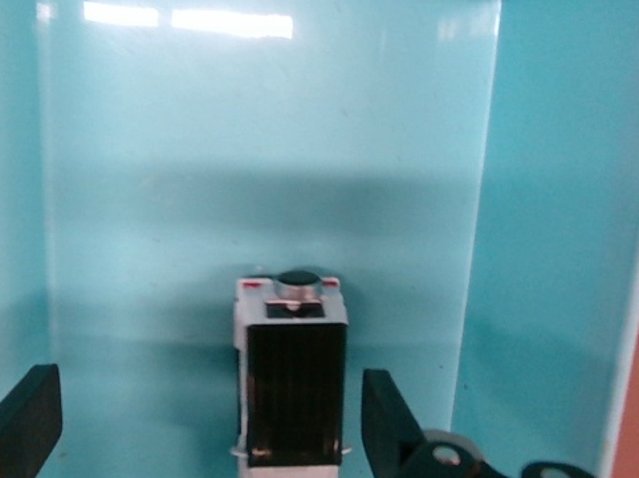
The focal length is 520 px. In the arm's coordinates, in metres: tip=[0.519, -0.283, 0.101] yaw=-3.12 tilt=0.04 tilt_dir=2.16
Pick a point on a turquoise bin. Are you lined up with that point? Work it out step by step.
Turquoise bin: pixel (162, 88)
Where the gripper would land: (222, 280)
Error right in the image ≈ -0.027 m
Error up in the image ≈ 0.099 m
Image right, in the arm's axes = (cos(yaw), sin(yaw)) = (cos(-3.12), sin(-3.12)) = (-1.000, -0.022)
Image up, in the arm's axes = (-sin(yaw), cos(yaw)) = (0.022, -1.000)
Move = error right × image right + error up × image up = -0.027 × (-1.000, -0.022) + 0.099 × (0.022, -1.000) = (0.029, -0.098) m
Target = tip + move = (0.519, -0.283) + (0.029, -0.098) = (0.548, -0.381) m
Length of the move = √(0.029² + (-0.098)²) = 0.102 m
Lined up (within 0.02 m)? 0.102 ≥ 0.02, so no
